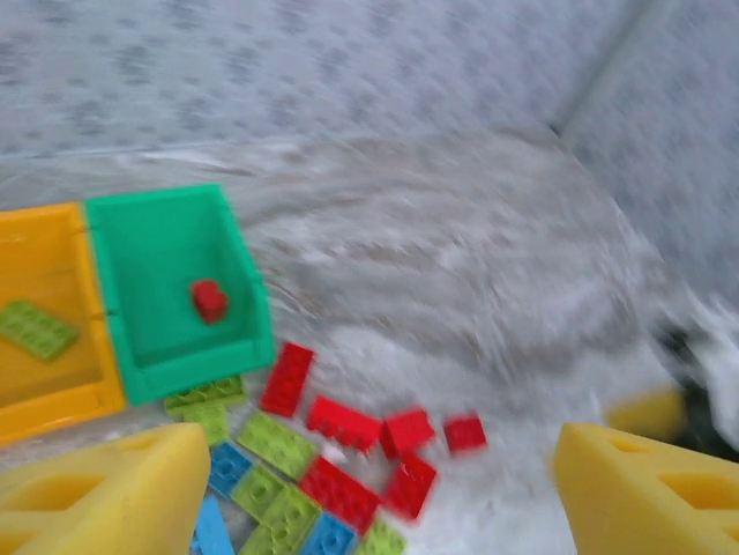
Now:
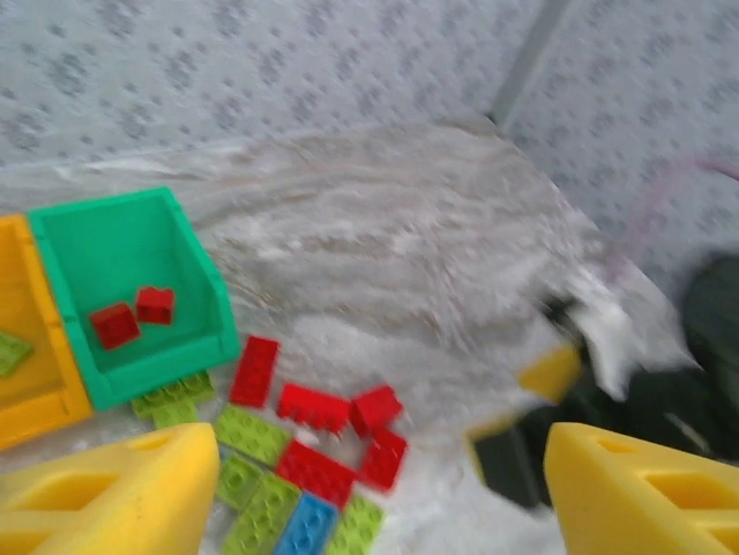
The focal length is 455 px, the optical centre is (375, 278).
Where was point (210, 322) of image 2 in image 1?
[247, 324]
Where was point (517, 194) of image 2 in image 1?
[576, 214]
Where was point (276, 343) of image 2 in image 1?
[312, 352]
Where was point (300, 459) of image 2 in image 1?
[325, 476]
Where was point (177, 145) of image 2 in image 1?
[232, 139]
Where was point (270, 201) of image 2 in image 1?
[319, 203]
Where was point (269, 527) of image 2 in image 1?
[288, 544]
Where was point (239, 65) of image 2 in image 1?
[300, 63]
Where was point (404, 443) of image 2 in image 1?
[434, 471]
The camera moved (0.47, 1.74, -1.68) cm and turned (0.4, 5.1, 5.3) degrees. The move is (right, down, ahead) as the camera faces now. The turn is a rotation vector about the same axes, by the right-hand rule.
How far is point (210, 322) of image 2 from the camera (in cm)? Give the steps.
Match in image 1: (247, 324)
Lens distortion: small
Without the rotation = (247, 324) rotated by (-0.4, -5.1, -5.3) degrees = (207, 343)
Disparity in y = 343 - 322 = 21 px
Pixels from centre = 343 - 278 = 65 px
Depth = (focal length * move down - pixels from centre * move ahead) / disparity = (455 * 1.74 - 65 * (-1.68)) / 21 = (791.7 - (-109.2)) / 21 = 900.9 / 21 = 42.9 cm
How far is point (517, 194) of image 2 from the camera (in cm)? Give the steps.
Match in image 1: (576, 214)
Lens distortion: small
Without the rotation = (576, 214) rotated by (-0.4, -5.1, -5.3) degrees = (523, 203)
Disparity in y = 203 - 194 = 9 px, too small to triangulate
Depth ≈ 73.9 cm
